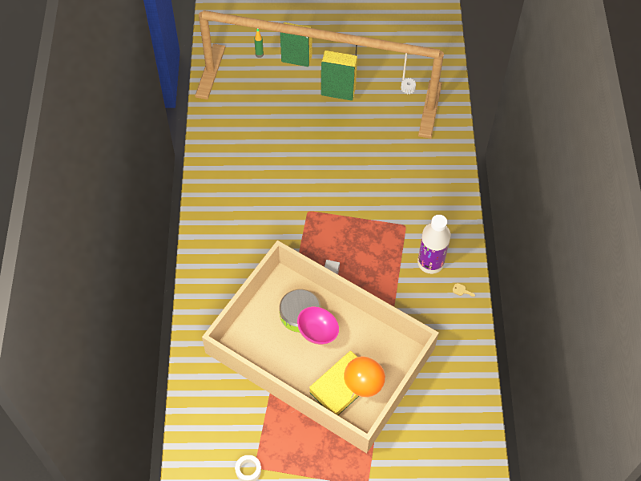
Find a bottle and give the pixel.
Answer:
(434, 245)

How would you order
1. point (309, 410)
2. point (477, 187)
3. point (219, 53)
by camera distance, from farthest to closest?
point (219, 53)
point (477, 187)
point (309, 410)

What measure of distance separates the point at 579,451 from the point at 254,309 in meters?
0.77

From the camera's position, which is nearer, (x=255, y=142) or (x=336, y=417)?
(x=336, y=417)

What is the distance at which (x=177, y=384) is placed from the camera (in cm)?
200.5

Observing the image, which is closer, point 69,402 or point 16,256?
point 16,256

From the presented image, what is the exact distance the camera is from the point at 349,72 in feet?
7.34

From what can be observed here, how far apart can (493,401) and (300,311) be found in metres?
0.42

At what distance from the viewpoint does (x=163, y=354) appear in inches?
117.37

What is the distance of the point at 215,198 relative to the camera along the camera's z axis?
2.22 metres

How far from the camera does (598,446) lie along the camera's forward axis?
2.04 m

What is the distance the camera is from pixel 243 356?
2.03 meters

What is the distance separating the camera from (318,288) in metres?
2.11

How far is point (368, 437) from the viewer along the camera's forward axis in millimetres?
1873

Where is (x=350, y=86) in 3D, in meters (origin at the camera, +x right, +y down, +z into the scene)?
(0.067, -0.344, 2.279)

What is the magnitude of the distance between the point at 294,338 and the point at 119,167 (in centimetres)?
64.1

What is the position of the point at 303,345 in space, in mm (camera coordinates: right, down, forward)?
(-35, 210, 2044)

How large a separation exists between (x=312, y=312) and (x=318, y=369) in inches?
4.46

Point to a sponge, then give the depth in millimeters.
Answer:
[296, 48], 2262 millimeters
